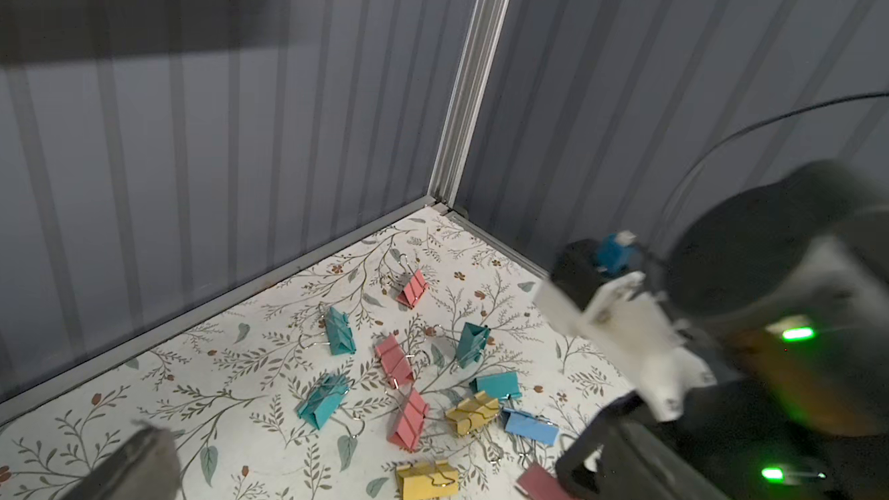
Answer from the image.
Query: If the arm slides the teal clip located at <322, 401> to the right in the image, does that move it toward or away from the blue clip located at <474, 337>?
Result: toward
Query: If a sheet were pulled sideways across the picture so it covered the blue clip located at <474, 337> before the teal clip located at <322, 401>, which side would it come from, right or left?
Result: right
